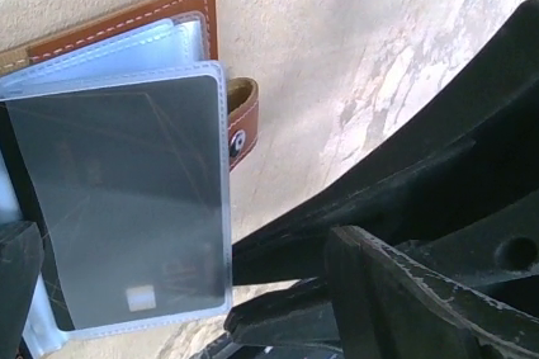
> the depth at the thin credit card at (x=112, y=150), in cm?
about 14.1 cm
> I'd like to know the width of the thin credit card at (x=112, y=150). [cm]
about 5.4 cm
